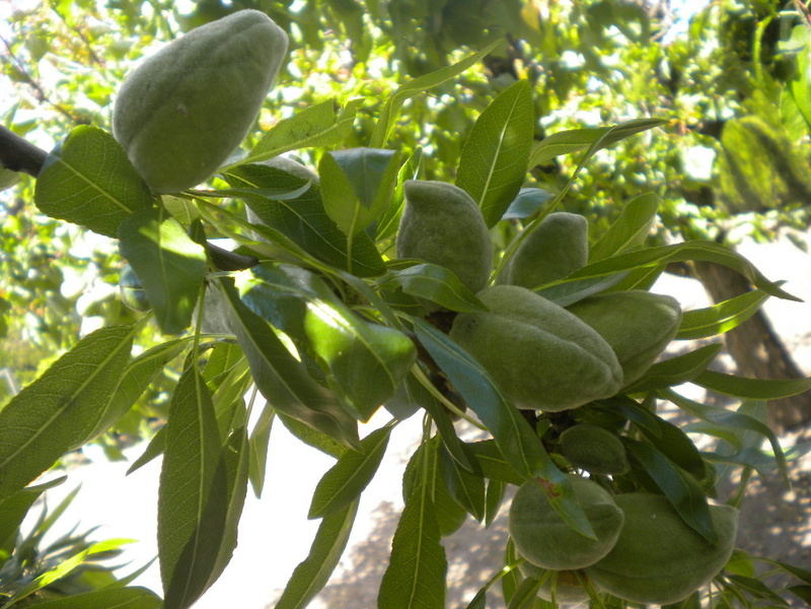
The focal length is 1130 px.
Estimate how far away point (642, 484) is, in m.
0.27
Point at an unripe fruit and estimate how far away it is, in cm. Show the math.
Location: (198, 99)
Edge pixels: (137, 168), (269, 18)
Size in the image = √((269 - 137)² + (168 - 18)²) = 200 px
Actual size ≈ 4.1 cm
Distance from the camera = focal length × actual size / size in the image = 1130 × 4.1 / 200 = 23.2 cm
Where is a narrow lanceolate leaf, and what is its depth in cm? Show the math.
Location: (680, 257)
Edge pixels: (563, 281), (796, 297)
Size in the image = √((796 - 563)² + (297 - 281)²) = 234 px
Actual size ≈ 5.3 cm
Distance from the camera = focal length × actual size / size in the image = 1130 × 5.3 / 234 = 25.6 cm
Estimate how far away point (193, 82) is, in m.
0.23
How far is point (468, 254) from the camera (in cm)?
24.9
